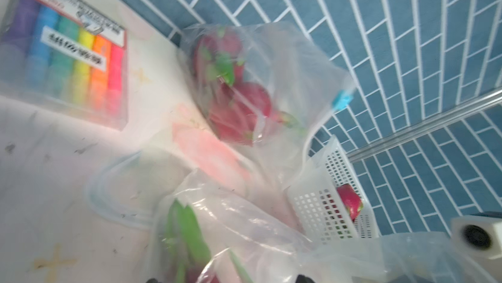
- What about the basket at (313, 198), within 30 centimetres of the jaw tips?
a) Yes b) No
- b)
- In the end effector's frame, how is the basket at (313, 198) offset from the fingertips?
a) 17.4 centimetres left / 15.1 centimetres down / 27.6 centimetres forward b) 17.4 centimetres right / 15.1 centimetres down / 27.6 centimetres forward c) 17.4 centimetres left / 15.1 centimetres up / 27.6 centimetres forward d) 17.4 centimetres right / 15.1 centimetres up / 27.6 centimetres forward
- b)
